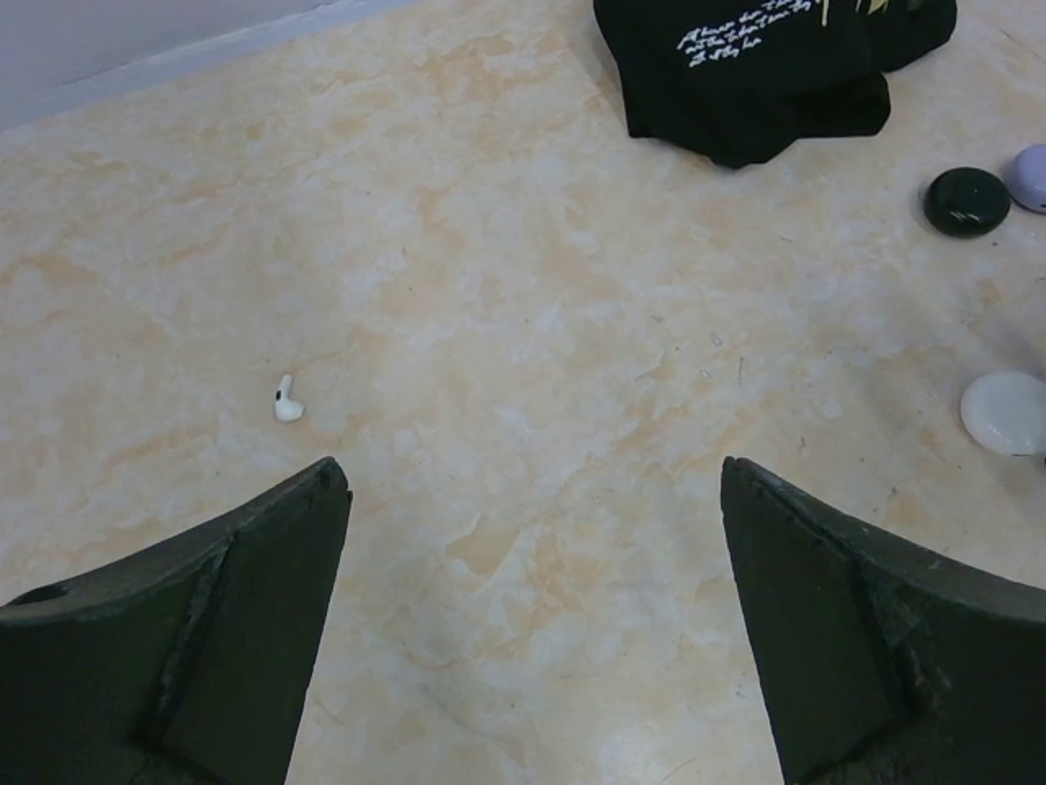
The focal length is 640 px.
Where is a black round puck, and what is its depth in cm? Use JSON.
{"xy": [968, 200], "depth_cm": 40.1}
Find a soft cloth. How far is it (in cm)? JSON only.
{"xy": [731, 80], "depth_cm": 40.6}
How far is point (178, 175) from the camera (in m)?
0.48
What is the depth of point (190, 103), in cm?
51.1
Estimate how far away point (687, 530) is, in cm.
35.0
